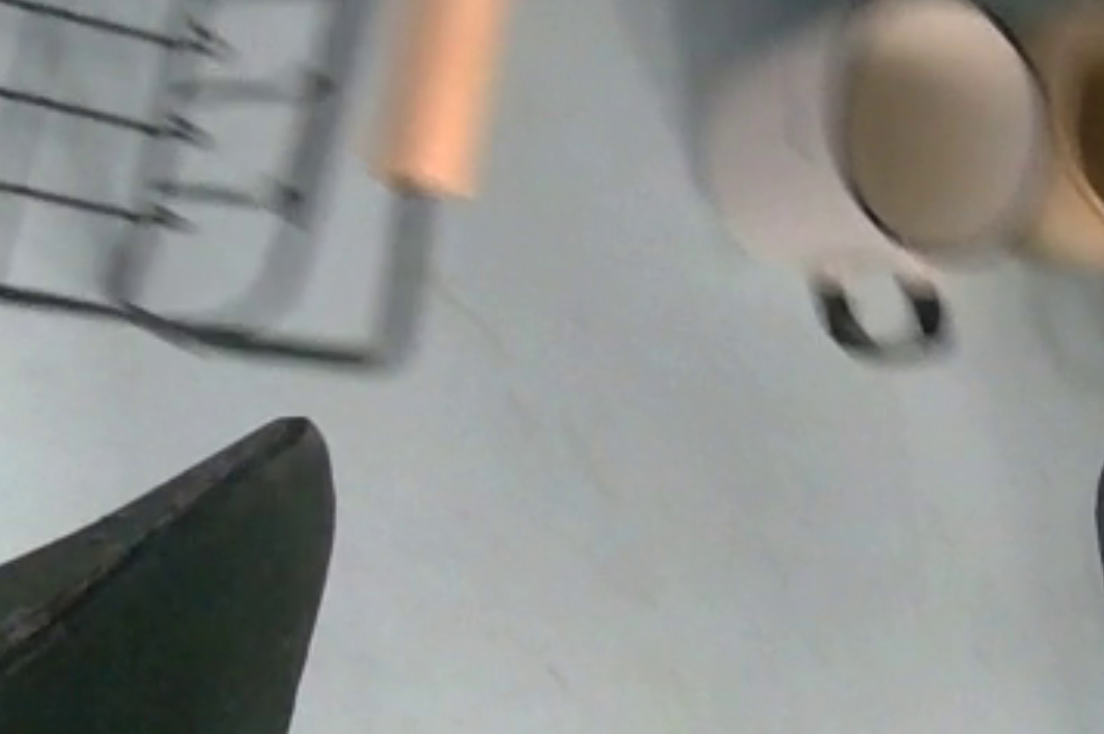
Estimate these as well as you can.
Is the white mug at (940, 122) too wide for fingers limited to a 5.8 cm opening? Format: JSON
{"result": true}
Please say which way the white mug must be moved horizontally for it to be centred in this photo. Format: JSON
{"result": "left"}
